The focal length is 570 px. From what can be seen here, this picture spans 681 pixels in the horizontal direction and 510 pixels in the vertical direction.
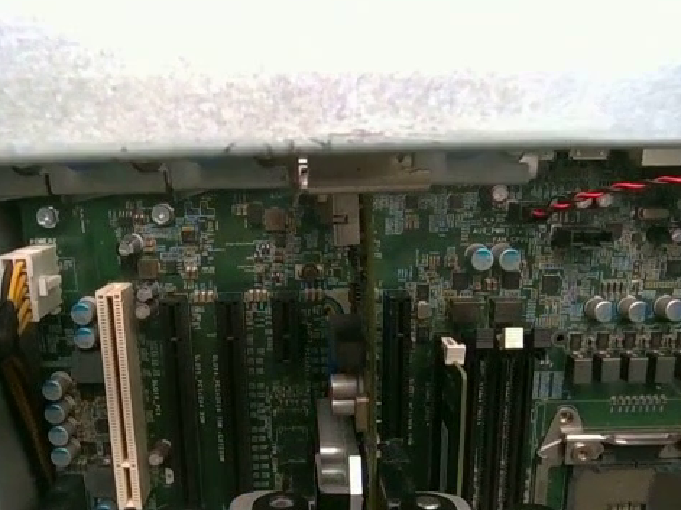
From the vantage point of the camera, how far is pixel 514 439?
22.2 cm

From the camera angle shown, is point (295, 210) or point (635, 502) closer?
point (295, 210)

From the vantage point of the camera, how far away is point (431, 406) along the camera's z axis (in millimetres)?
220

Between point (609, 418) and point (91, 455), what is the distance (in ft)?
0.671

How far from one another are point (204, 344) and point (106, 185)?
0.126 metres

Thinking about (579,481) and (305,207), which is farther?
(579,481)

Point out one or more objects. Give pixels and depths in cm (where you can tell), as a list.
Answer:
- CPU socket (635,444): 22.1 cm
- gpu (341,487)
- motherboard (239,292): 20.8 cm

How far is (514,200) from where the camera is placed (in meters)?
0.209

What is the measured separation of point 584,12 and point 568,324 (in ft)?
0.598

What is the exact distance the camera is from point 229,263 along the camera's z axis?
0.207 metres

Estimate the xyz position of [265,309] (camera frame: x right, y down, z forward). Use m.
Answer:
(-0.028, 0.021, 0.211)

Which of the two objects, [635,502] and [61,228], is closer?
[61,228]

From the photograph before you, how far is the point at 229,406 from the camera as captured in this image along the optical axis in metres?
0.214

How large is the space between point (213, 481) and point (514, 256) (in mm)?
145

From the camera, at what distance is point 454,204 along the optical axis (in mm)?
208

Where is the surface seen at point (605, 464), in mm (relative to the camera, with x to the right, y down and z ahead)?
(105, 83, 226)

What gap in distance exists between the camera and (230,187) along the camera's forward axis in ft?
0.317

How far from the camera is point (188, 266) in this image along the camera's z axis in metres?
0.206
